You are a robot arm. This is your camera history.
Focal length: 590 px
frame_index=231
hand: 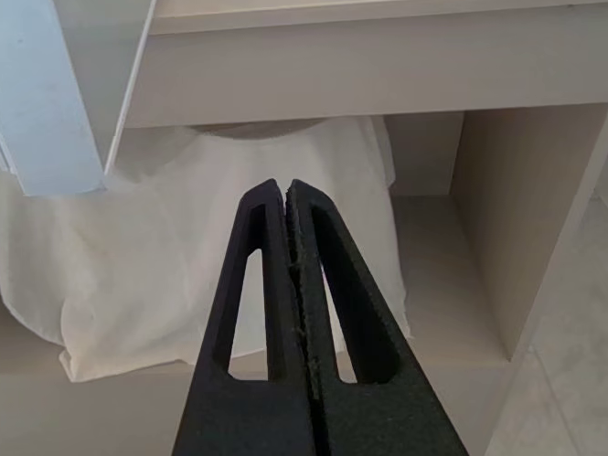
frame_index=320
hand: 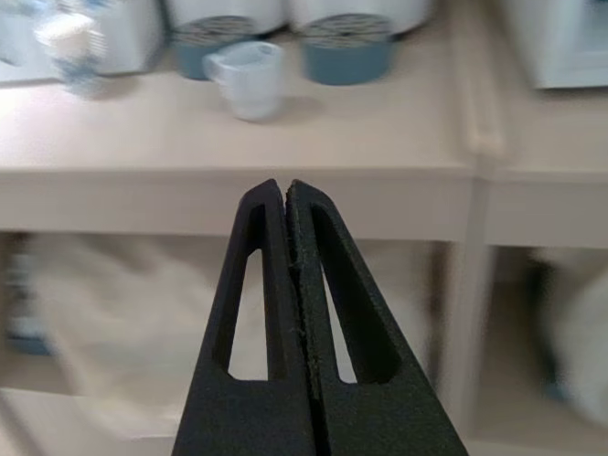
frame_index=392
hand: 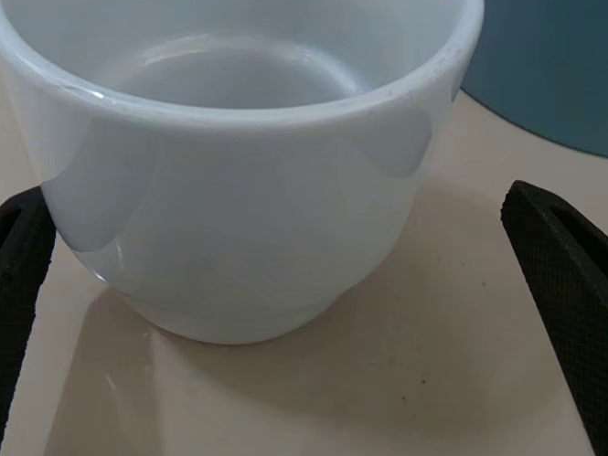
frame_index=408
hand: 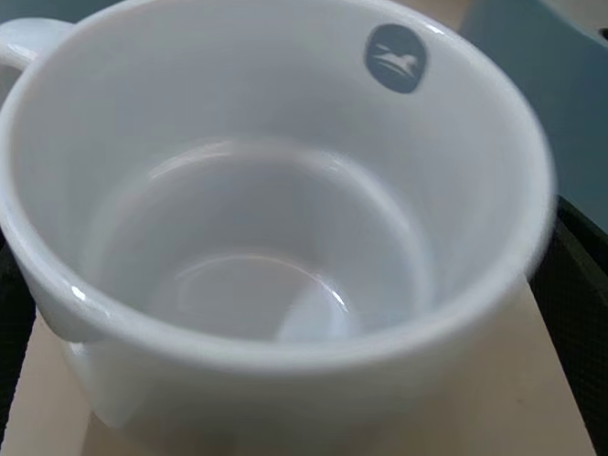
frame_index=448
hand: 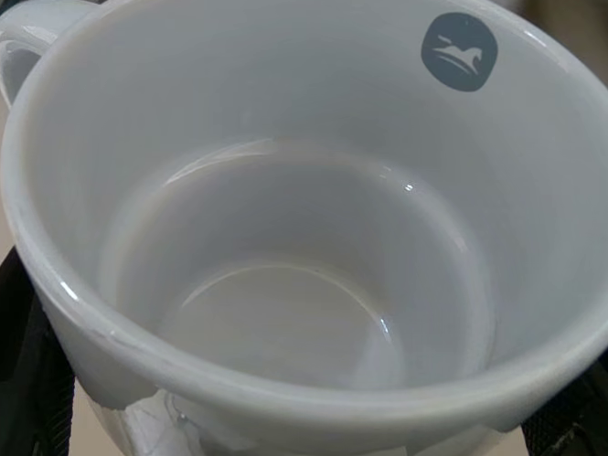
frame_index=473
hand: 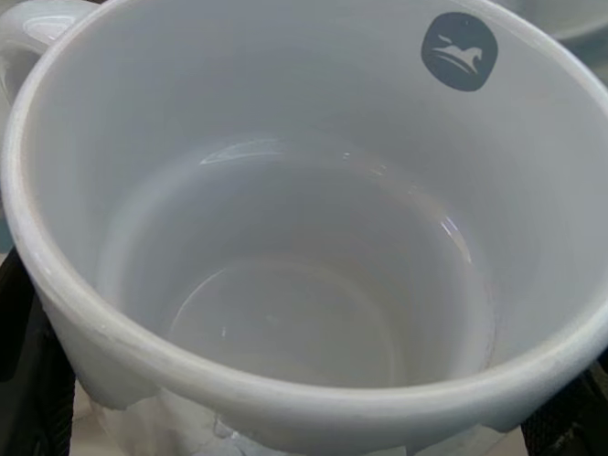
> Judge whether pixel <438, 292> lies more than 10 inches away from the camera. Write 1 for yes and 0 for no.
0
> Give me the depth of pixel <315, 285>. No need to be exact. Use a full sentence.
Relative to the camera, pixel <315, 285> sits at a depth of 6 inches.
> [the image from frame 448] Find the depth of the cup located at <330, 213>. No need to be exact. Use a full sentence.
The cup located at <330, 213> is at a depth of 6 inches.
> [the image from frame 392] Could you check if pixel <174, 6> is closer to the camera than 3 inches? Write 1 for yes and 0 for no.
0
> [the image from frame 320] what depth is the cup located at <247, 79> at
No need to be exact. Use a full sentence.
The distance between the lens and the cup located at <247, 79> is 27 inches.
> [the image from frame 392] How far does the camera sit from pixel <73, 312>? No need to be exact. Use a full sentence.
Pixel <73, 312> is at a depth of 6 inches.
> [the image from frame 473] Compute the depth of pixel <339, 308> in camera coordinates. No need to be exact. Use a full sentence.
Looking through the camera, pixel <339, 308> is about 6 inches away.
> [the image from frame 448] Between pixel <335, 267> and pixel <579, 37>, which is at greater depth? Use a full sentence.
Comparing how far pixel <335, 267> and pixel <579, 37> are from the camera, the farther is pixel <579, 37>.
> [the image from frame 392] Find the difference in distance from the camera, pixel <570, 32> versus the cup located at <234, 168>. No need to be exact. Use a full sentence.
Compared with the cup located at <234, 168>, pixel <570, 32> is farther from the lens by 4 inches.
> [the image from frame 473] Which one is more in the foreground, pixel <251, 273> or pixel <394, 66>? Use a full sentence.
Between pixel <394, 66> and pixel <251, 273>, the nearer to the camera turns out to be pixel <394, 66>.
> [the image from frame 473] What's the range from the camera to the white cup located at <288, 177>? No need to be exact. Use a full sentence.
Measured from the camera, the white cup located at <288, 177> is 5 inches away.
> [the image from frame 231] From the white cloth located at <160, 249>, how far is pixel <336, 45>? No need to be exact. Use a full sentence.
The distance of the white cloth located at <160, 249> from pixel <336, 45> is about 15 inches.
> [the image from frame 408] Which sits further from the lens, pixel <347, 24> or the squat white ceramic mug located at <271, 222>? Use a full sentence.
Of the pair the squat white ceramic mug located at <271, 222> and pixel <347, 24>, the one farther out is the squat white ceramic mug located at <271, 222>.
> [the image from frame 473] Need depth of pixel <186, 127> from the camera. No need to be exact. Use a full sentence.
Measured from the camera, pixel <186, 127> is 5 inches away.
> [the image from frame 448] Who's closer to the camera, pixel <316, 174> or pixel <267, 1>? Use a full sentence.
Pixel <316, 174> and pixel <267, 1> differ in depth, and the closer of them is pixel <267, 1>.
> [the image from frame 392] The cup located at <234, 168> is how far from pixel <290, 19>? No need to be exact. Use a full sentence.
Pixel <290, 19> and the cup located at <234, 168> are 2 inches apart.
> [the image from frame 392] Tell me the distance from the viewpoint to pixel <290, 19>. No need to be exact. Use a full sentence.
Looking through the camera, pixel <290, 19> is about 5 inches away.
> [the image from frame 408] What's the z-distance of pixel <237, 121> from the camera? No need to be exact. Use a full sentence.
The depth at pixel <237, 121> is 5 inches.
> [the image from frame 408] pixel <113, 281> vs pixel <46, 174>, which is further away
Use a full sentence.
Comparing pixel <46, 174> and pixel <113, 281>, the more distant object is pixel <113, 281>.
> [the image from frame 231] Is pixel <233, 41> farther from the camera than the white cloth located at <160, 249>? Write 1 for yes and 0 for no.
0
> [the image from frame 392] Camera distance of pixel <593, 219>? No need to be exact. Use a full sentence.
The camera's distance to pixel <593, 219> comes out to 7 inches.
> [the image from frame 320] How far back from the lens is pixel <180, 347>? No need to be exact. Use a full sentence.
Seen from the camera, pixel <180, 347> lies at a depth of 39 inches.
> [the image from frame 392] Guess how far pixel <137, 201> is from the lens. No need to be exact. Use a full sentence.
The camera sees pixel <137, 201> at a depth of 3 inches.
